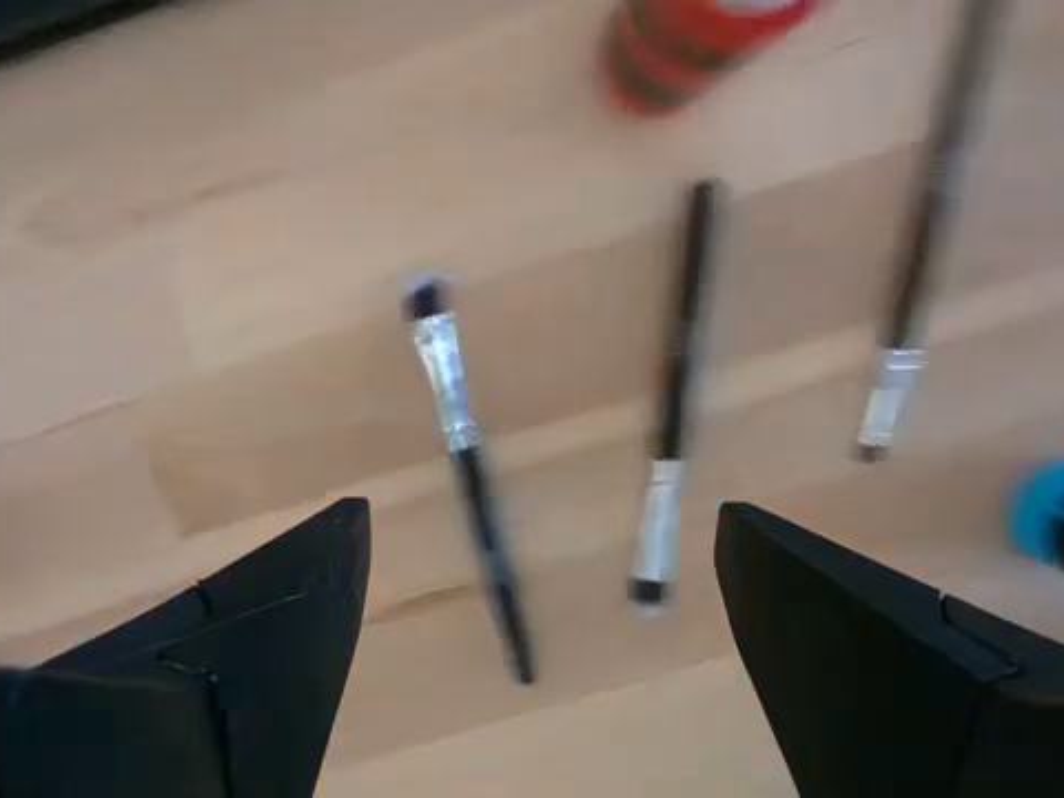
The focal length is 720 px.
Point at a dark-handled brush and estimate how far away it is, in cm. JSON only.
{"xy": [426, 307], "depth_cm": 21.5}
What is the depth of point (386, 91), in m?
0.205
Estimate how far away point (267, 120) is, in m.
0.206
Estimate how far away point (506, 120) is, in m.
0.207
